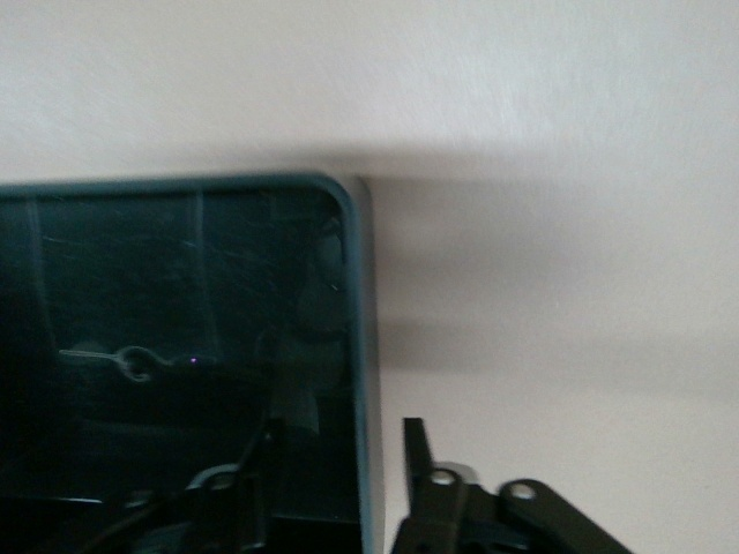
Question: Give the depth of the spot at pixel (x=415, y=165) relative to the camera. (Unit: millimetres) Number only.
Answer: 224

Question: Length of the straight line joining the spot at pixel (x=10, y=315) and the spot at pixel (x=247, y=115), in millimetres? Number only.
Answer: 187

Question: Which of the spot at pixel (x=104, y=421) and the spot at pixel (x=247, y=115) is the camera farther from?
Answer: spot at pixel (x=104, y=421)

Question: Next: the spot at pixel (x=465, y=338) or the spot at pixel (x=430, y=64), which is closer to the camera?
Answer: spot at pixel (x=430, y=64)

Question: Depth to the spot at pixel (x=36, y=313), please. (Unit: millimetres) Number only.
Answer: 259

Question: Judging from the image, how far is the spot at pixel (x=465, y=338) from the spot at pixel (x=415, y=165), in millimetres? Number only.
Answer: 98

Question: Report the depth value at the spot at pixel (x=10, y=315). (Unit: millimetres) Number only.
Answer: 262

